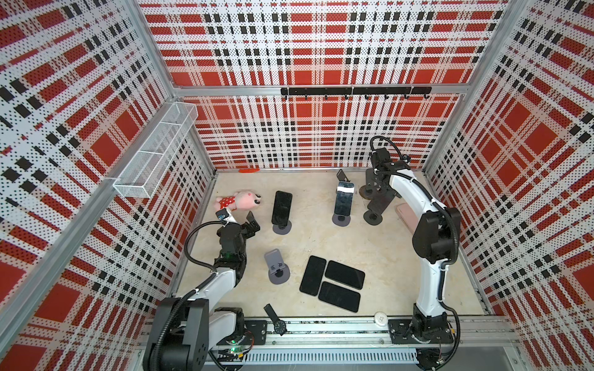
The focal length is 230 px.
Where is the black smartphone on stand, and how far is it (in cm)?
(347, 299), 81.9 cm
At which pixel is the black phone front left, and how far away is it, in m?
(314, 268), 0.883 m
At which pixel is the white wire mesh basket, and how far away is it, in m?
(140, 177), 0.693 m
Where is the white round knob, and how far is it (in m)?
(381, 319), 0.766 m
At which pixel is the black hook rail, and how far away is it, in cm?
(365, 91), 88.7 cm
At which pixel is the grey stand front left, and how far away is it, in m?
(279, 273), 0.874 m
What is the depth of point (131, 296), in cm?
71.1
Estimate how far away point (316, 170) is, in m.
1.299
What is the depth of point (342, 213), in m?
0.974
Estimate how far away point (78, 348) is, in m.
0.552
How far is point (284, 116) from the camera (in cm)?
104.1
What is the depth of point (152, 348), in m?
0.409
